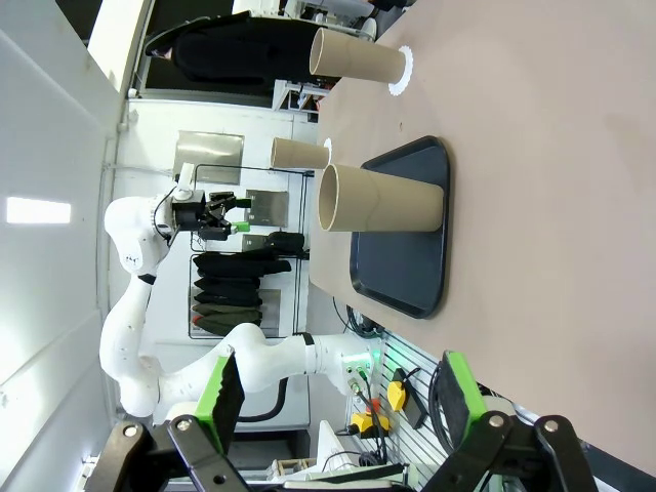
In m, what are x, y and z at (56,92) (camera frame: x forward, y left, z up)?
(2.191, 2.193, 1.318)

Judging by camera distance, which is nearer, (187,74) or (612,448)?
(612,448)

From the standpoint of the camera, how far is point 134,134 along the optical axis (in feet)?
12.614

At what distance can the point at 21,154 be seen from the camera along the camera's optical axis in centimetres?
187.8

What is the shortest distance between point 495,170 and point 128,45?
4.622 meters

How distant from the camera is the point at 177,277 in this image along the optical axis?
402.1cm

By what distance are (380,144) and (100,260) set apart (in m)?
3.971

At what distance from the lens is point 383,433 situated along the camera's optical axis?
0.887 m

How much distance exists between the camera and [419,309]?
53.3cm

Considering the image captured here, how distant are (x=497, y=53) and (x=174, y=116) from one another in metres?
4.376

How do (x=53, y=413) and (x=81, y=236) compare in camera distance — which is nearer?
(x=53, y=413)

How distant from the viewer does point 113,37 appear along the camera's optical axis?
10.938 ft

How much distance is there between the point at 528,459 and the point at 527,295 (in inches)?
11.44

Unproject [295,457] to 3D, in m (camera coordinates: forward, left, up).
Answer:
(4.959, 0.516, -2.975)

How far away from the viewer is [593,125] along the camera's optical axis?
0.823 feet

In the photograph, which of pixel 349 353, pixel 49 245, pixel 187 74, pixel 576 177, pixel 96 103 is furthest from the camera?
pixel 96 103

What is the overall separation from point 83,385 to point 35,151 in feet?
7.933

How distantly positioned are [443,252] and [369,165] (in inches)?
12.13

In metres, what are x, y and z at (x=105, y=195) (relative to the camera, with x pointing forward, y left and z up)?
(3.584, 2.513, 0.690)

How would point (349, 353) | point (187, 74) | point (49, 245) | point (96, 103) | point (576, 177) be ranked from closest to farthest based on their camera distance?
point (576, 177), point (349, 353), point (187, 74), point (49, 245), point (96, 103)

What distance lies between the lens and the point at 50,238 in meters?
2.494

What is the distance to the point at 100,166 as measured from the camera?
3456 millimetres

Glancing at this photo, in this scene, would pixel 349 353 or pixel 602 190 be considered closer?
pixel 602 190
